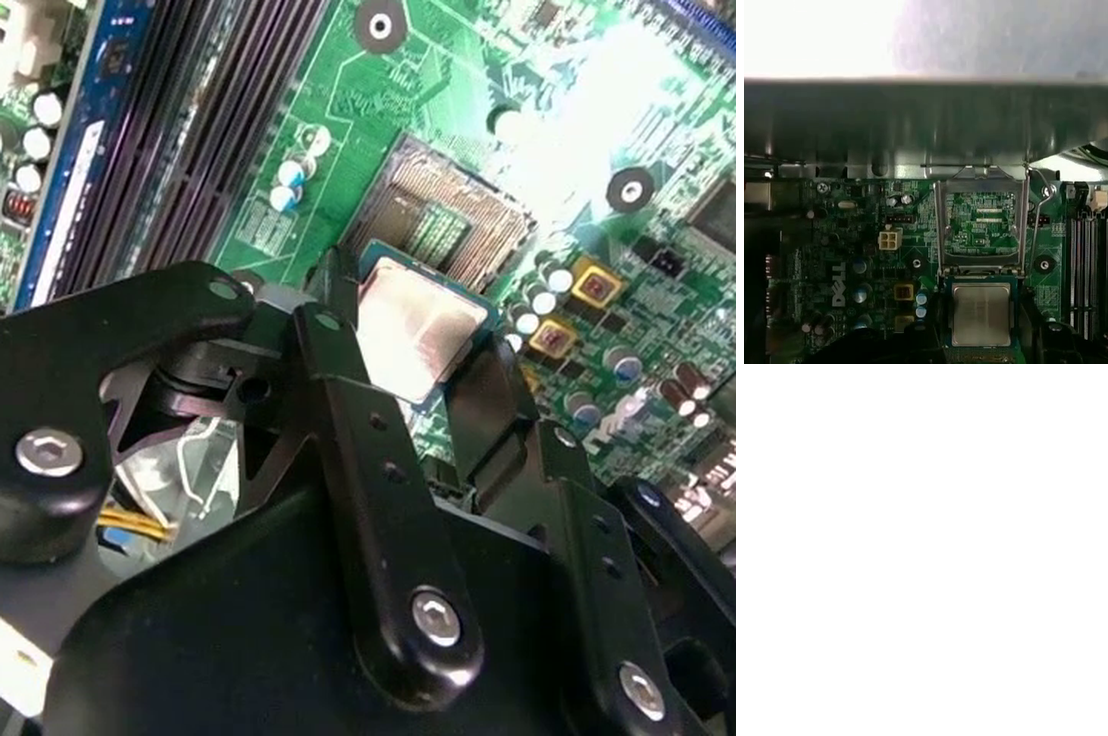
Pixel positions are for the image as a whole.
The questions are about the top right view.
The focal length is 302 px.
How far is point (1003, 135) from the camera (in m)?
0.074
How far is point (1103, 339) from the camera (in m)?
0.103
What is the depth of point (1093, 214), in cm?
16.5
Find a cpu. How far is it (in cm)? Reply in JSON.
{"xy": [980, 315], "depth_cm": 15.2}
